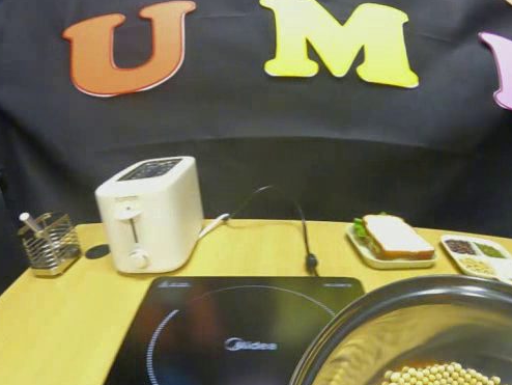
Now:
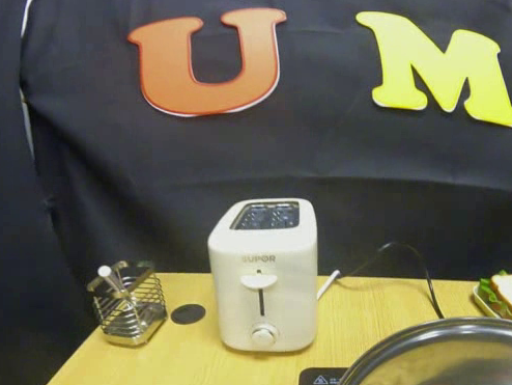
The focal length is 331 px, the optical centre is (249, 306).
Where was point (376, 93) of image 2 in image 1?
[269, 65]
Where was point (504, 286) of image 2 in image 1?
[374, 224]
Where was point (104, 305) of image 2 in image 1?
[31, 246]
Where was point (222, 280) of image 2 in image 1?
[107, 218]
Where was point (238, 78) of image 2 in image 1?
[150, 61]
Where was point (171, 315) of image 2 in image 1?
[85, 253]
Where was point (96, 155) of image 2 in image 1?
[37, 131]
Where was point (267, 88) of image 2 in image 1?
[173, 68]
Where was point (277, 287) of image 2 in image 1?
[143, 219]
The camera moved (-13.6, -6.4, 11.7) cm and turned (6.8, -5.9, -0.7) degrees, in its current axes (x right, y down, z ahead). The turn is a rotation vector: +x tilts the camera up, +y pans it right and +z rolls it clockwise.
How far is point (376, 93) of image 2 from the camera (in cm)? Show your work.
Match in image 1: (269, 65)
Lens distortion: too large to triangulate
Depth ≈ 47.6 cm
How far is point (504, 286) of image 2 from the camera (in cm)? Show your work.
Match in image 1: (374, 224)
Lens distortion: too large to triangulate
Depth ≈ 45.0 cm
